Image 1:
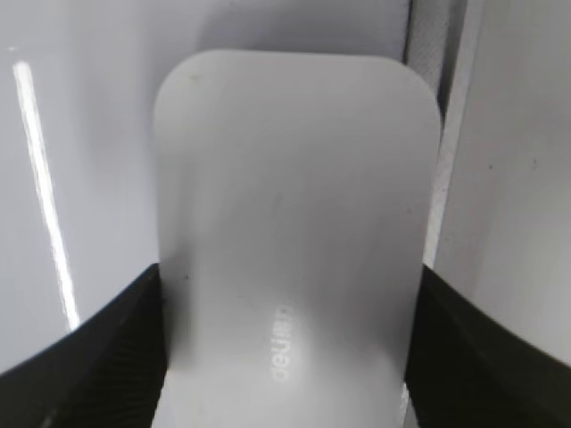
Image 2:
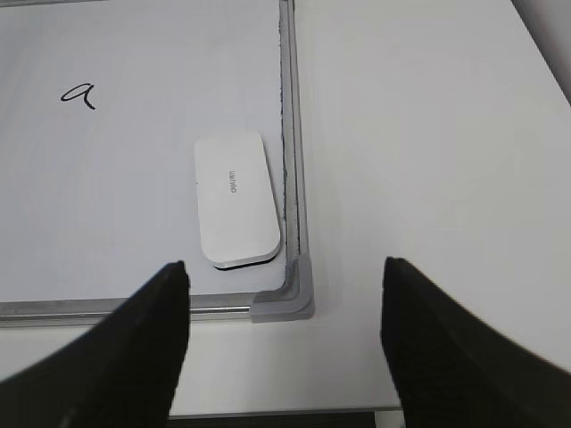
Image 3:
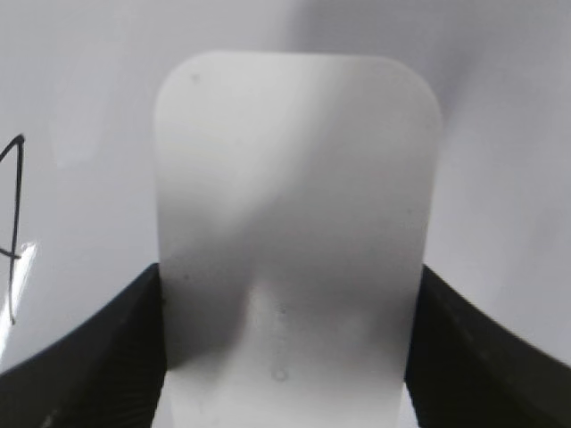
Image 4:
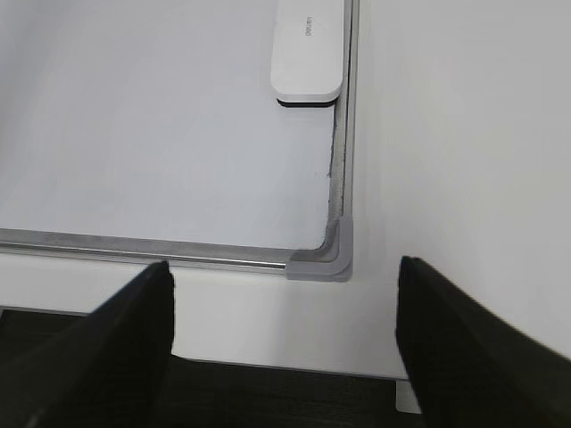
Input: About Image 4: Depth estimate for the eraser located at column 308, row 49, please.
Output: 38 cm
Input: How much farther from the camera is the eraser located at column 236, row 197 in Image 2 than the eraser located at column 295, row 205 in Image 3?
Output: 27 cm
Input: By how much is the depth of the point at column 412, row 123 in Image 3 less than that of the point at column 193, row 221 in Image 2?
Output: 28 cm
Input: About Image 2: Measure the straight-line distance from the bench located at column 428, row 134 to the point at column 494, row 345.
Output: 36 cm
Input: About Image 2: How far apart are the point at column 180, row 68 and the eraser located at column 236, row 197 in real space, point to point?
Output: 20 cm
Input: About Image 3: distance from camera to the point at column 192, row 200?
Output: 10 cm
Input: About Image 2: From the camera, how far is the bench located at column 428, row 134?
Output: 42 cm
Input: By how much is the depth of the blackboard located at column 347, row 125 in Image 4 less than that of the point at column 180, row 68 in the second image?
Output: 12 cm
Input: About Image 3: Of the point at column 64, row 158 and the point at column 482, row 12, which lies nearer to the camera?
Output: The point at column 482, row 12
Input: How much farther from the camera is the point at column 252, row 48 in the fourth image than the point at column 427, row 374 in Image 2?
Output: 32 cm
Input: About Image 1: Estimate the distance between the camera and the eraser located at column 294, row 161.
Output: 9 cm
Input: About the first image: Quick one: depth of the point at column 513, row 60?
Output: 12 cm
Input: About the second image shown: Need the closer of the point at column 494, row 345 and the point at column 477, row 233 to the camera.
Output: The point at column 494, row 345
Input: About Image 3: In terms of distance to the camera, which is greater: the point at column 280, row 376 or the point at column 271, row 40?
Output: The point at column 271, row 40
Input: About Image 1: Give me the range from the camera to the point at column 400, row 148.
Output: 9 cm
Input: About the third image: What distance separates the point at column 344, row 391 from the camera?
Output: 11 cm
